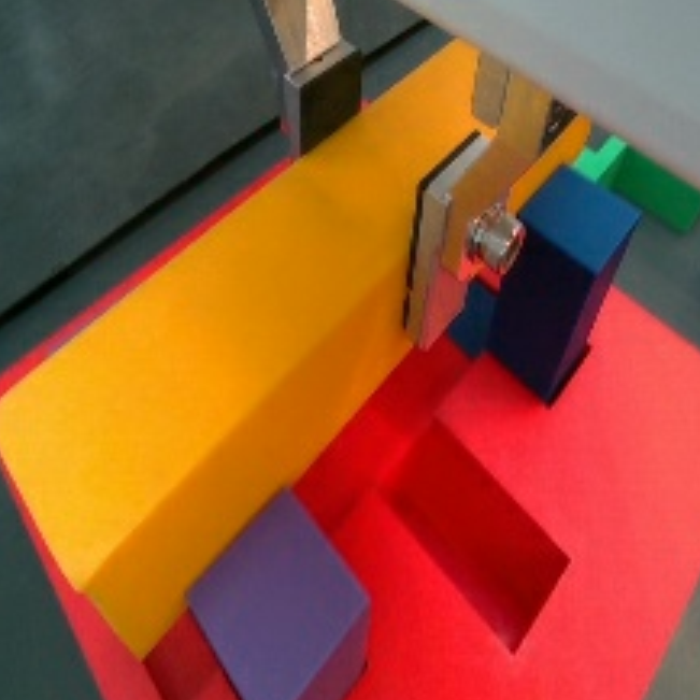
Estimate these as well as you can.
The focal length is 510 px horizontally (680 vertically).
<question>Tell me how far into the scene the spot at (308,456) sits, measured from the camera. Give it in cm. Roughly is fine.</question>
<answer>13</answer>
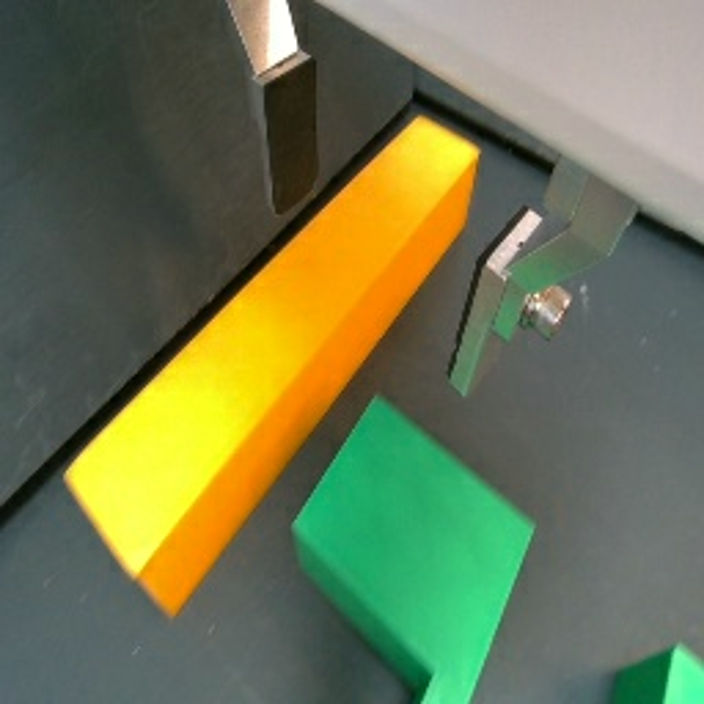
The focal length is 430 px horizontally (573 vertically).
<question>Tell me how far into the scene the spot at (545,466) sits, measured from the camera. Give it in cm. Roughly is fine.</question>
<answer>17</answer>
